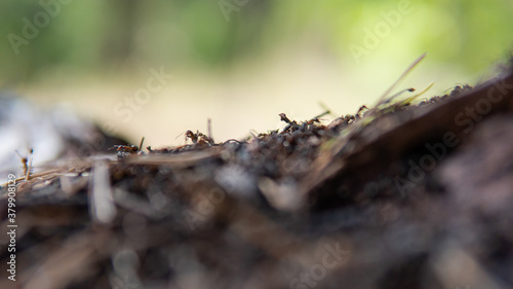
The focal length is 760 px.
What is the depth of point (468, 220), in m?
0.14
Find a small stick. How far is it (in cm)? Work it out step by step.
Position in the image: (399, 79)
Edges: (373, 106), (425, 52)
Span in pixels = √((425 − 373)² + (106 − 52)²) = 75 px
True span ≈ 1.8 cm
Depth = focal length × true span / span in pixels = 760 × 1.8 / 75 = 18.2 cm
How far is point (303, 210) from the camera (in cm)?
15.3
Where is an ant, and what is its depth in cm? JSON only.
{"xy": [127, 148], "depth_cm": 20.3}
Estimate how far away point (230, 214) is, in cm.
15.2
